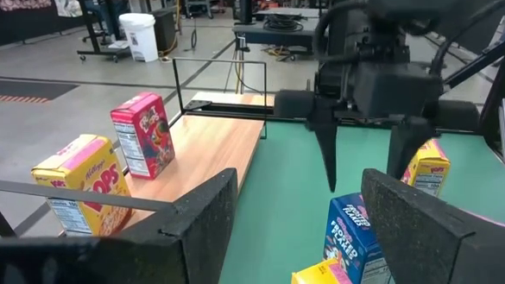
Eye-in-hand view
How far do the fingertips need to slide left or right to match up with the blue box @ (352, 246)?
1) right: 6.8 cm
2) left: 6.8 cm
1) right: 6.8 cm

How far do the fingertips need to slide left or right to match up with the yellow cereal box @ (81, 168)?
1) left: 21.8 cm
2) right: 21.8 cm
1) left: 21.8 cm

How far do the fingertips need to slide left or right to match up with the red box @ (139, 118)?
1) right: 21.1 cm
2) left: 21.1 cm
2) left: 21.1 cm

